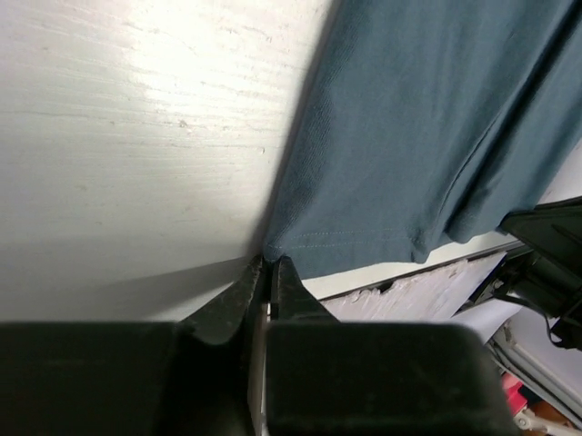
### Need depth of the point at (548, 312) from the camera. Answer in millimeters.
408 millimeters.

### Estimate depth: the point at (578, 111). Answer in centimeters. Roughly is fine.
24 centimeters.

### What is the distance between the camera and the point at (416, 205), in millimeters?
190 millimeters.

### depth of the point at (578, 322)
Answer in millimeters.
377 millimeters.

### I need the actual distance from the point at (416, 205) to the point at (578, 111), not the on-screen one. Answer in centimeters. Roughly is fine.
15 centimeters.

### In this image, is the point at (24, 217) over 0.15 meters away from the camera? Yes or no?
No.

